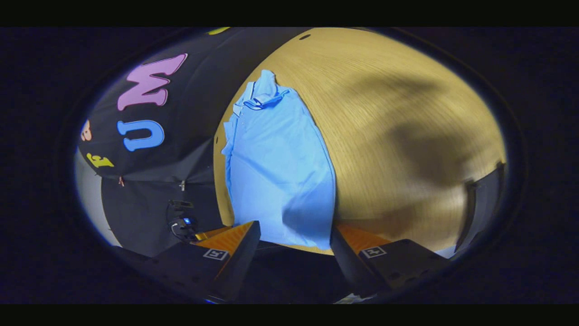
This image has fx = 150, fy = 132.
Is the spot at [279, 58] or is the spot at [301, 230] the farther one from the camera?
I think the spot at [279, 58].
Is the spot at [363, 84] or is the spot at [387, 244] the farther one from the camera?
I think the spot at [363, 84].
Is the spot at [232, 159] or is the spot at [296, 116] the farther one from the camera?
I think the spot at [232, 159].
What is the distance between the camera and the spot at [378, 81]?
11.6 cm, roughly.
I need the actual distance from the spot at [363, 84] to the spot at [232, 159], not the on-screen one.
I get 46.3 cm.
